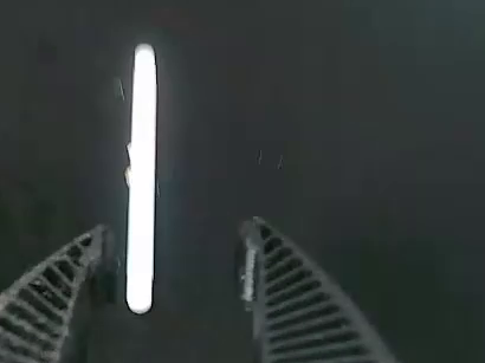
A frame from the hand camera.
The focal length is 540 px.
width (the white pen): 1.6 cm
closest to lens, the white pen or the table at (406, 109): the white pen
